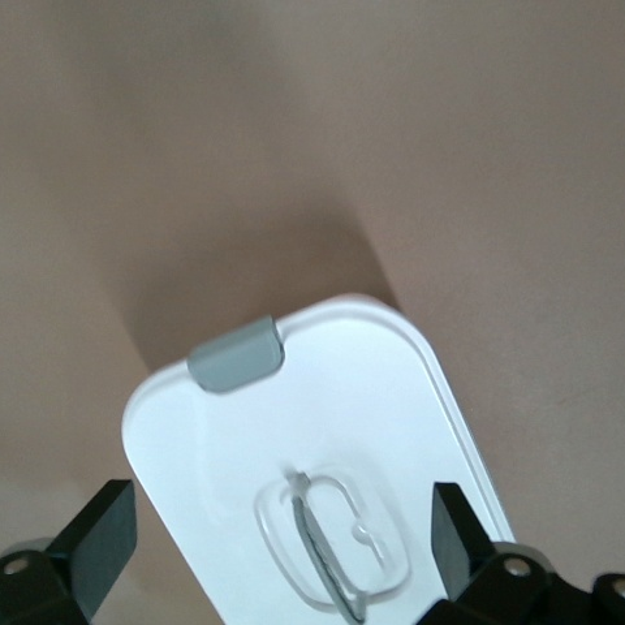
lateral delta fingertips to the handle near (318, 548)
Measure in centimeters. Tell me briefly.
Answer: Roughly 1.2 centimetres to the right for the handle near (318, 548).
What's the straight-line gap from fingertip to the lid near (284, 429) (centimeters)? Tell me briefly.
Answer: roughly 18.0 centimetres
Teleop check — nudging the hand 25 centimetres forward, would it still be short of the handle near (318, 548)?
Answer: No
In the tool frame, what's the up-or-down component of the offset to the handle near (318, 548) from the tool axis (centimeters)? Tell me briefly.
Answer: 11.8 centimetres down relative to the gripper axis.
